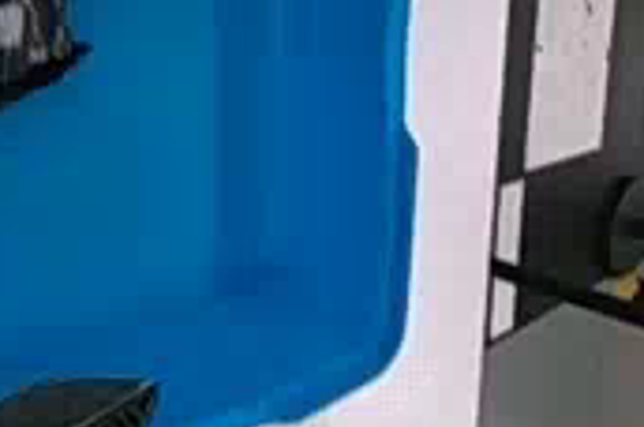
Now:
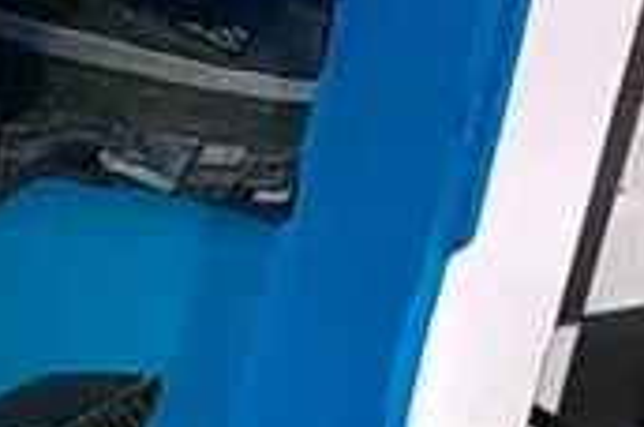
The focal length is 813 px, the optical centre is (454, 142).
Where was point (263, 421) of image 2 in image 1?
[289, 152]
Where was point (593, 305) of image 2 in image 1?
[532, 160]
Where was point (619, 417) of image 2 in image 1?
[576, 258]
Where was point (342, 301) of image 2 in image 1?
[334, 33]
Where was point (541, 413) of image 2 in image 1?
[501, 265]
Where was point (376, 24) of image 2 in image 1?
out of view
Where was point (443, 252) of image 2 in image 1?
out of view
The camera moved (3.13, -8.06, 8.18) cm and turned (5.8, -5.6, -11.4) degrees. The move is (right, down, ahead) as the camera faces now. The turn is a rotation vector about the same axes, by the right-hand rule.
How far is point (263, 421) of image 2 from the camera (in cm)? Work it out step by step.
Match in image 1: (289, 152)
Lens distortion: small
With the camera's turn undone = (289, 152) rotated by (-5.8, 5.6, 11.4) degrees = (363, 209)
Disparity in y = 209 - 421 = -212 px
Pixels from centre = 209 - 142 = 67 px
Depth = (focal length * move down - pixels from centre * move ahead) / disparity = (813 * (-8.06) - 67 * 8.18) / (-212) = (-6552.78 - 548.06) / (-212) = -7100.84 / (-212) = 33.5 cm
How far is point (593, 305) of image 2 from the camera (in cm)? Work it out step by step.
Match in image 1: (532, 160)
Lens distortion: small
With the camera's turn undone = (532, 160) rotated by (-5.8, 5.6, 11.4) degrees = (600, 267)
Disparity in y = 267 - 305 = -38 px
Pixels from centre = 267 - 142 = 125 px
Depth = (focal length * move down - pixels from centre * move ahead) / disparity = (813 * (-8.06) - 125 * 8.18) / (-38) = (-6552.78 - 1022.5) / (-38) = -7575.28 / (-38) = 199.3 cm
